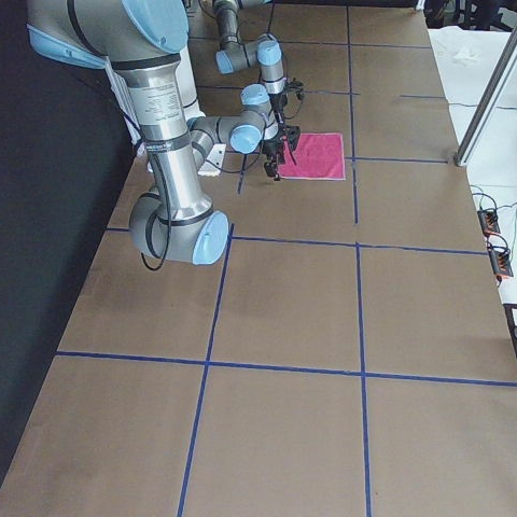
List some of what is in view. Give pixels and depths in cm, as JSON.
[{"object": "crumpled white tissue", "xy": [465, 54], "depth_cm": 203.8}]
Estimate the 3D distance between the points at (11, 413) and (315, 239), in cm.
95.9
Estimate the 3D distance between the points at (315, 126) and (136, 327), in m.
1.010
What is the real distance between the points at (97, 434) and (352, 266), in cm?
79.5
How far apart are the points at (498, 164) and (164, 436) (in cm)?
154.3
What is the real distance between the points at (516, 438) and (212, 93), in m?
1.600
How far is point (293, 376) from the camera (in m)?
1.003
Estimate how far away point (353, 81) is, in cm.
174.6
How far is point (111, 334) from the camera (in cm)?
106.4
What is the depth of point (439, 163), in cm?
144.9
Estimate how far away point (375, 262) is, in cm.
120.1
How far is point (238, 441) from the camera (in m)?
0.918
